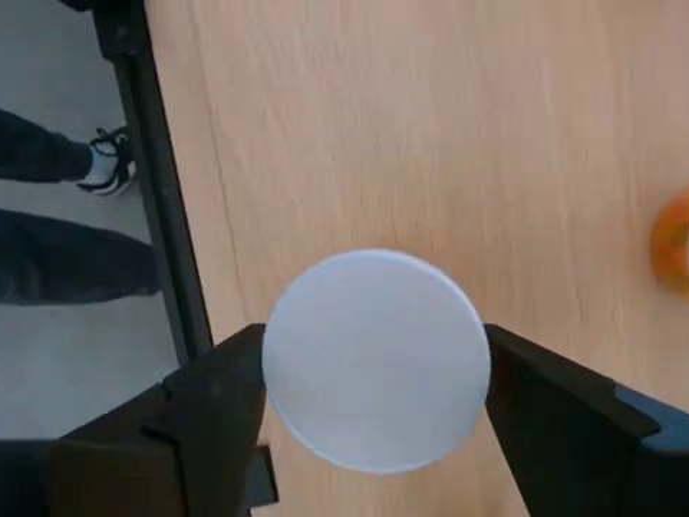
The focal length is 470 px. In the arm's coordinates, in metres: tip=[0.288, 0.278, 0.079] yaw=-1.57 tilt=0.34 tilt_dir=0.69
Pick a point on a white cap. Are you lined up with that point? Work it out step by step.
White cap: at (376, 352)
Spot straight below the gripper: (378, 341)
Gap right in the picture: about 0.002 m
Gap up in the picture: about 0.003 m
Picture right, in the arm's axes = (cos(yaw), sin(yaw)) = (cos(-1.57), sin(-1.57)) = (0.001, -1.000)
Picture up, in the arm's axes = (-sin(yaw), cos(yaw)) = (1.000, 0.001)
Move = gap right * picture right + gap up * picture up = 0.002 * (0.001, -1.000) + 0.003 * (1.000, 0.001) = (0.003, -0.002) m
Goal = tip + move = (0.288, 0.278) + (0.003, -0.002) = (0.291, 0.276) m
Distance to move = sqrt(0.003^2 + (-0.002)^2) = 0.004 m
Lined up (within 0.02 m)? 0.004 < 0.02, so yes
